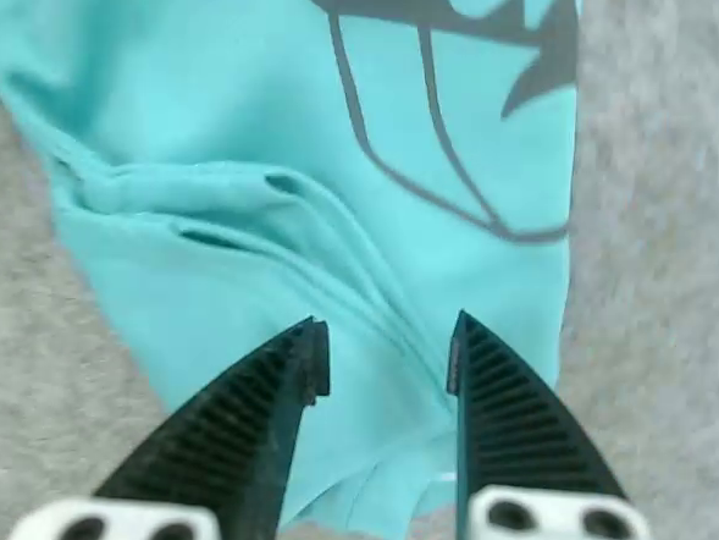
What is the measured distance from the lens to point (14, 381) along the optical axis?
0.19 m

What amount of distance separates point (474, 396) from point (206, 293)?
0.08m

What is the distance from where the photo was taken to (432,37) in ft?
0.46

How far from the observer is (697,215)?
0.547ft

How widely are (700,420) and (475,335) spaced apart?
135 mm

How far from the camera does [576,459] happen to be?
8.8cm

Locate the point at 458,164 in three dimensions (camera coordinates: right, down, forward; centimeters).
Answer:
(2.8, -3.0, 15.5)

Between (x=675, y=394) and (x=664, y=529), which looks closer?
(x=675, y=394)

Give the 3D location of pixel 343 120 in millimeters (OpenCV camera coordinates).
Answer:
(-4, -40, 147)

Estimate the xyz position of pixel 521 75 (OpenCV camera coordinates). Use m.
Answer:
(0.042, -0.051, 0.145)

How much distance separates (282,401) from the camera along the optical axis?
102mm

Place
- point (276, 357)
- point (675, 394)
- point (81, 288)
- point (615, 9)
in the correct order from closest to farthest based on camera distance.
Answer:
point (276, 357) → point (615, 9) → point (81, 288) → point (675, 394)

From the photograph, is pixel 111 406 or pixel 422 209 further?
pixel 111 406

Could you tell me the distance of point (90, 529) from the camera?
7.5 cm

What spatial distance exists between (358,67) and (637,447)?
172mm

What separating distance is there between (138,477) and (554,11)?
0.448ft

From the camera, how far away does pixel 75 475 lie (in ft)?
0.68

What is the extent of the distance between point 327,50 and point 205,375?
9.6 centimetres

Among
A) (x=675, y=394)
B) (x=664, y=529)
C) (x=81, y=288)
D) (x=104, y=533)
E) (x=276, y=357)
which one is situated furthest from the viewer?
(x=664, y=529)

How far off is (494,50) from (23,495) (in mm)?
227

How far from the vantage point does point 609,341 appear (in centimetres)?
18.7

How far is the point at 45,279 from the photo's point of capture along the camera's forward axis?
170mm

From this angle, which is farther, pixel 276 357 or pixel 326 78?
pixel 326 78
